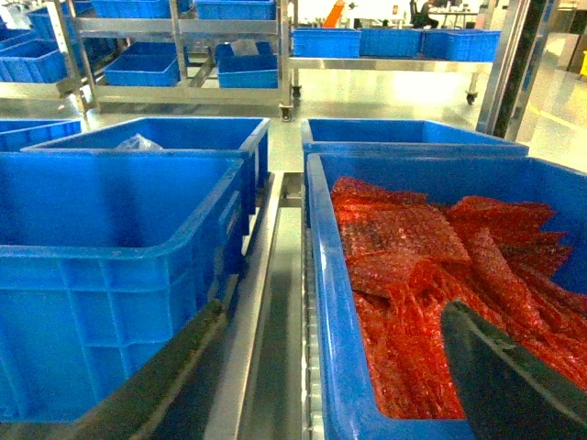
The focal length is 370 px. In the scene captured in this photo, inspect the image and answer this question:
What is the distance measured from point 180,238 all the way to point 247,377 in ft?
0.568

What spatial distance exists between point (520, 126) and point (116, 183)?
0.842 meters

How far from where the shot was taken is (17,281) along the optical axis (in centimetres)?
25.4

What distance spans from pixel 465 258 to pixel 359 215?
148 millimetres

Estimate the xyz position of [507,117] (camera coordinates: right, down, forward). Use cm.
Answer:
(45.4, -24.5, 80.8)

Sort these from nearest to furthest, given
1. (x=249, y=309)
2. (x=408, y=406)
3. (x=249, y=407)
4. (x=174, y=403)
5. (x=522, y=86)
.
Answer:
(x=174, y=403) < (x=408, y=406) < (x=249, y=407) < (x=249, y=309) < (x=522, y=86)

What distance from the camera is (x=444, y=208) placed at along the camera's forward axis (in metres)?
0.553

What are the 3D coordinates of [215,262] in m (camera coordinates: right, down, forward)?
(-0.087, 0.034, 0.375)

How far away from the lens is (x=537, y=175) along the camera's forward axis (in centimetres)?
55.9

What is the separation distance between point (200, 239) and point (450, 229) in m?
0.314

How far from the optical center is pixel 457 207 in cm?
50.0

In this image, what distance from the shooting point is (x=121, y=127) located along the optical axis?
866 mm

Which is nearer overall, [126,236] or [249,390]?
[249,390]

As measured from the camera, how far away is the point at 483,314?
34.4 cm

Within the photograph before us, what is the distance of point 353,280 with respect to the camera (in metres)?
0.406

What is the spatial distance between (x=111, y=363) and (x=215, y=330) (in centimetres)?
24.8

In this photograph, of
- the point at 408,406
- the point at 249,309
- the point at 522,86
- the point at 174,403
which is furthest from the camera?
the point at 522,86

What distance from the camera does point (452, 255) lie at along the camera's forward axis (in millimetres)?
424

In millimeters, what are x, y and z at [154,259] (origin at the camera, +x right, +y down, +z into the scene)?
(-99, 21, 251)

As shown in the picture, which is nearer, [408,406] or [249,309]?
[408,406]

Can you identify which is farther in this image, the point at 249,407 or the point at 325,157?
the point at 325,157

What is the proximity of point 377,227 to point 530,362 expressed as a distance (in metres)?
0.408

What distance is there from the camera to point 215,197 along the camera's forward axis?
37.5cm
